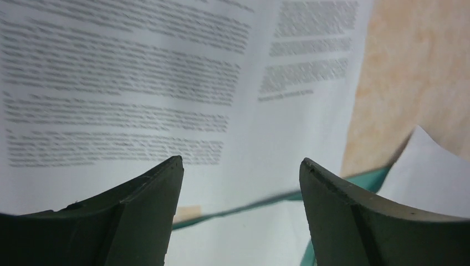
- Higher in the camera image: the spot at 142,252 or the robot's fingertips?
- The robot's fingertips
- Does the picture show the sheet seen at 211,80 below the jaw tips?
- No
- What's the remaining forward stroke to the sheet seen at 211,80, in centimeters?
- 8.9 centimeters
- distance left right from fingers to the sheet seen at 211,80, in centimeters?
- Left 2.4 centimeters
